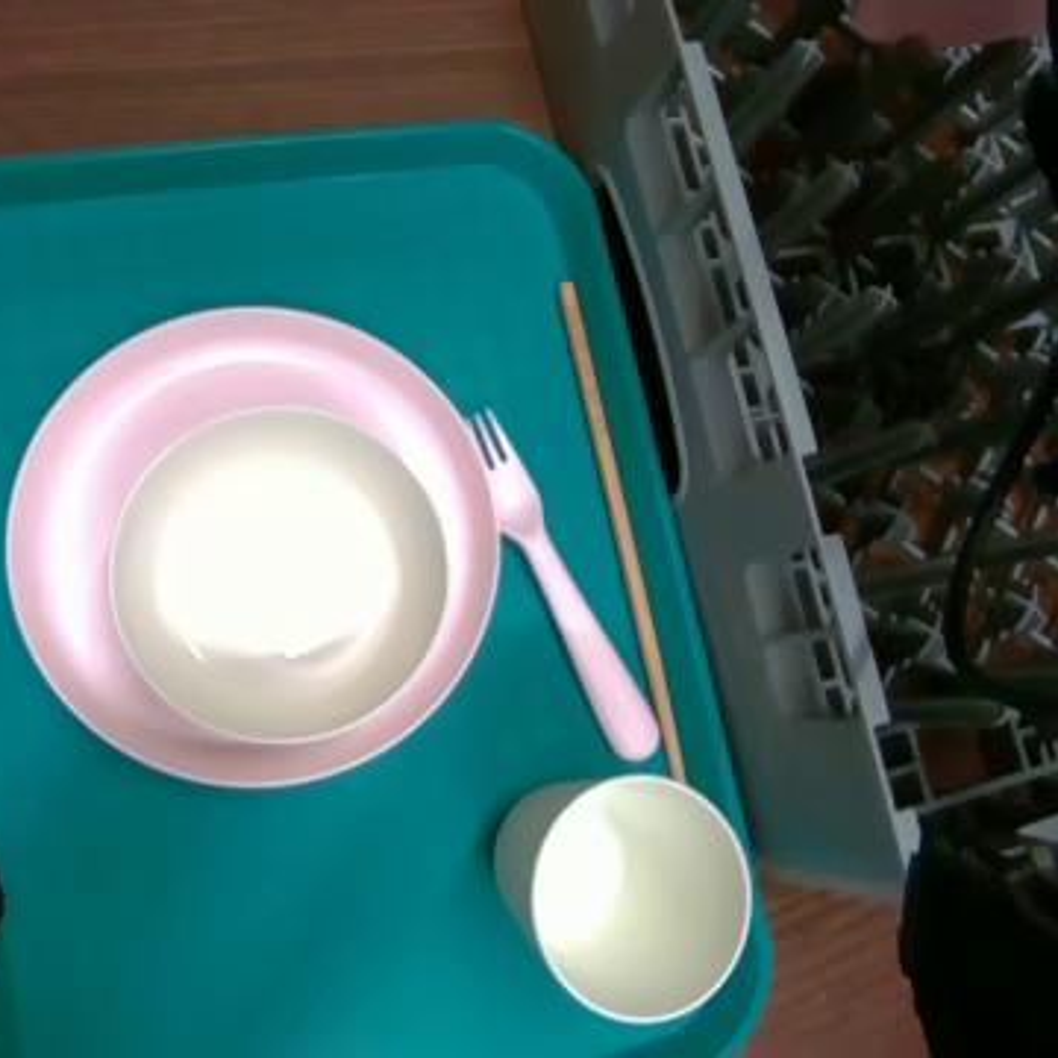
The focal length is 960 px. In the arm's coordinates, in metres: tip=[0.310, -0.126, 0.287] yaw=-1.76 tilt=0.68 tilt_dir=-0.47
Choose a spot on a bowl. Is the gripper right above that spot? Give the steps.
Bowl: at (277, 548)
Where the gripper would land: (287, 757)
Error right in the image ≈ -0.007 m
Error up in the image ≈ 0.080 m
Image right, in the arm's axes = (cos(yaw), sin(yaw)) = (cos(-1.76), sin(-1.76)) = (-0.188, -0.982)
Image up, in the arm's axes = (-sin(yaw), cos(yaw)) = (0.982, -0.188)
Move = error right × image right + error up × image up = -0.007 × (-0.188, -0.982) + 0.080 × (0.982, -0.188) = (0.080, -0.008) m
Goal = tip + move = (0.310, -0.126) + (0.080, -0.008) = (0.390, -0.134) m
Length of the move = √(0.080² + (-0.008)²) = 0.080 m
Lined up (within 0.02 m)? 0.080 ≥ 0.02, so no
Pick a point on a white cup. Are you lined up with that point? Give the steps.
White cup: at (621, 868)
Where the gripper would land: (287, 757)
Error right in the image ≈ 0.129 m
Error up in the image ≈ -0.041 m
Image right, in the arm's axes = (cos(yaw), sin(yaw)) = (cos(-1.76), sin(-1.76)) = (-0.188, -0.982)
Image up, in the arm's axes = (-sin(yaw), cos(yaw)) = (0.982, -0.188)
Move = error right × image right + error up × image up = 0.129 × (-0.188, -0.982) + (-0.041) × (0.982, -0.188) = (-0.065, -0.119) m
Goal = tip + move = (0.310, -0.126) + (-0.065, -0.119) = (0.245, -0.245) m
Length of the move = √((-0.065)² + (-0.119)²) = 0.136 m
Lined up (within 0.02 m)? 0.136 ≥ 0.02, so no
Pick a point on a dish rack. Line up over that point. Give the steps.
Dish rack: at (850, 260)
Where the gripper would land: (287, 757)
Error right in the image ≈ 0.252 m
Error up in the image ≈ 0.231 m
Image right, in the arm's axes = (cos(yaw), sin(yaw)) = (cos(-1.76), sin(-1.76)) = (-0.188, -0.982)
Image up, in the arm's axes = (-sin(yaw), cos(yaw)) = (0.982, -0.188)
Move = error right × image right + error up × image up = 0.252 × (-0.188, -0.982) + 0.231 × (0.982, -0.188) = (0.179, -0.291) m
Goal = tip + move = (0.310, -0.126) + (0.179, -0.291) = (0.489, -0.417) m
Length of the move = √(0.179² + (-0.291)²) = 0.342 m
Lined up before the move (within 0.02 m)? 0.342 ≥ 0.02, so no
